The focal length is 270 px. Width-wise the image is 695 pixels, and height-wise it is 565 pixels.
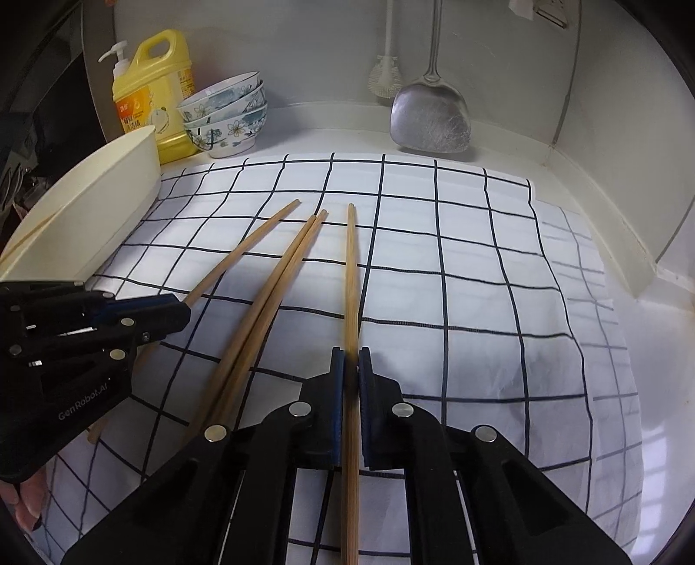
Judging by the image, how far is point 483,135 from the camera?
11.88 inches

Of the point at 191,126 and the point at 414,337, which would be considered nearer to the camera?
the point at 414,337

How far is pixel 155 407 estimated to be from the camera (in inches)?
4.26

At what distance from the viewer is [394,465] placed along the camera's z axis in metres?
0.063

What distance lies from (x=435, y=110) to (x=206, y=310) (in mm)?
288

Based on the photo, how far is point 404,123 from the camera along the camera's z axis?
0.799 feet

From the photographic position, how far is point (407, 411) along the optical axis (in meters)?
0.072

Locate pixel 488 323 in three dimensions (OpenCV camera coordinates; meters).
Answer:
(0.080, 0.015, 0.139)

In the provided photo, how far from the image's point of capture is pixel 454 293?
6.00 inches

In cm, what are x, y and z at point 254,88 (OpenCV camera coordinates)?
(-11.4, -25.0, 23.3)

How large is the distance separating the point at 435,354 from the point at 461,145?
9.93 inches

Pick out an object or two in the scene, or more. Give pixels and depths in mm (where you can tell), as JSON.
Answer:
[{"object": "yellow detergent bottle", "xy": [152, 91]}, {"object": "white desk", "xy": [347, 139], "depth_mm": 309}, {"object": "steel spatula", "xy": [429, 117], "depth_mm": 234}]

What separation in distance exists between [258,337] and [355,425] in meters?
0.067

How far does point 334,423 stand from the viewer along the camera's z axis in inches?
2.71

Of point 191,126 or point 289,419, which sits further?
point 191,126

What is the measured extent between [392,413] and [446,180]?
20.6 cm

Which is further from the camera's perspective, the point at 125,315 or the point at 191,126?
the point at 191,126

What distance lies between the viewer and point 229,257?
17.1 centimetres
